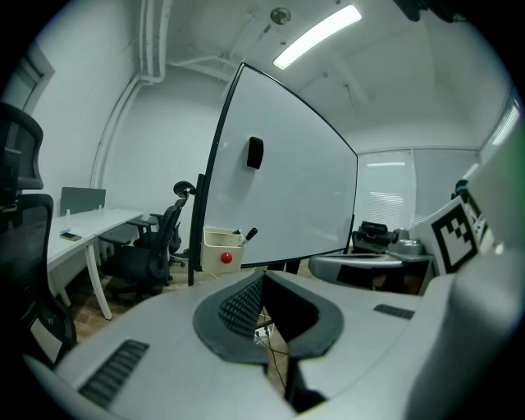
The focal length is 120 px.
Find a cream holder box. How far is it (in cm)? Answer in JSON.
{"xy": [221, 247], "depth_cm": 31.7}
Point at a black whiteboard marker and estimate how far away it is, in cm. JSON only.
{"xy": [248, 235], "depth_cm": 35.8}
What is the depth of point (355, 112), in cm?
193.1
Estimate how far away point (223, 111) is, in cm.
36.6
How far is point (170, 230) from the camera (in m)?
0.988
